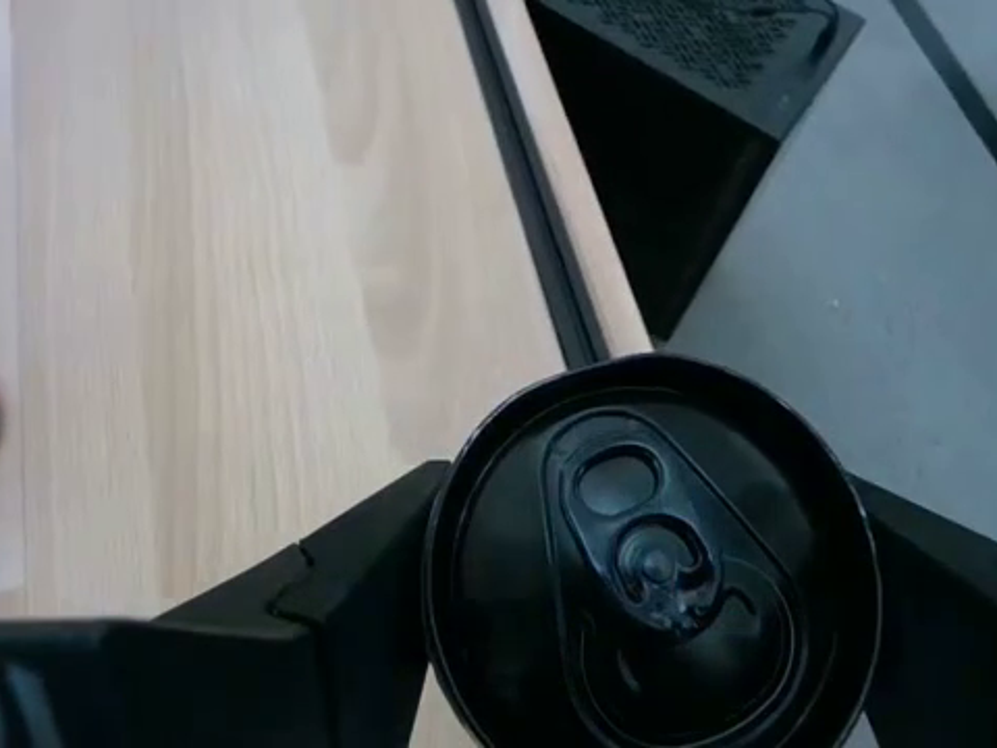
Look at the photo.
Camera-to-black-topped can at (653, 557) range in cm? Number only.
8.5

